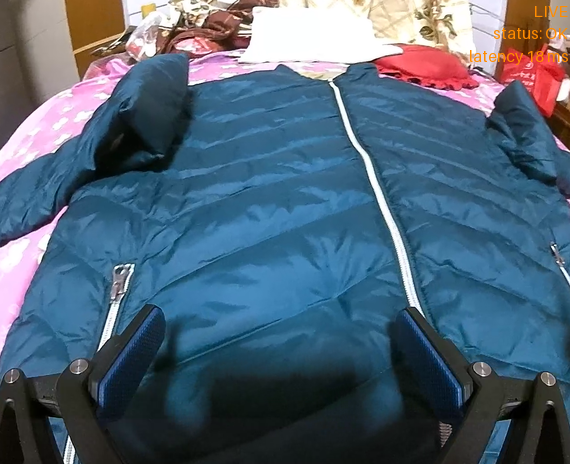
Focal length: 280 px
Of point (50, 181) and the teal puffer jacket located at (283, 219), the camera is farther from point (50, 181).
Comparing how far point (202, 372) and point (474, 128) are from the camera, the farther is point (474, 128).
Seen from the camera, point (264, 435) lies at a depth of 86 millimeters.
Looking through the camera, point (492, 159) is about 257 millimeters away.
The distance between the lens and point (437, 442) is 77 millimeters.
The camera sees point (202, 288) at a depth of 134 millimeters.
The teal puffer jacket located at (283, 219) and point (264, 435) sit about 118 millimeters from each other.
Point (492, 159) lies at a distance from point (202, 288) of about 338 millimeters.
